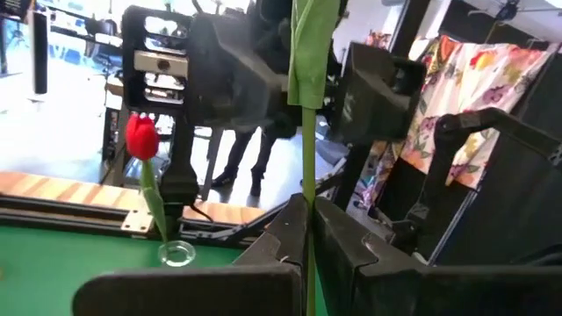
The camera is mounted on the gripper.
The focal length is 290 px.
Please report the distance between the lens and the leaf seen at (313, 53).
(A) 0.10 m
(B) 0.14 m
A
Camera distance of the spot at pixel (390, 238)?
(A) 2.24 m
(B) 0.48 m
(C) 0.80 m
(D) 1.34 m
C
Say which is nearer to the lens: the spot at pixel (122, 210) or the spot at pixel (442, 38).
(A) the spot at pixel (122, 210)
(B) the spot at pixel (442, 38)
A
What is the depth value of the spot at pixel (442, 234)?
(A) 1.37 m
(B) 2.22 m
B
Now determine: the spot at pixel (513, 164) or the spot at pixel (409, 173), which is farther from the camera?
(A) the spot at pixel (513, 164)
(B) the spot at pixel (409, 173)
B
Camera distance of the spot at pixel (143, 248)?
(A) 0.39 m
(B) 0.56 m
B
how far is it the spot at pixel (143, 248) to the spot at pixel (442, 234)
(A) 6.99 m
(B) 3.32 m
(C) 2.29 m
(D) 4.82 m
C
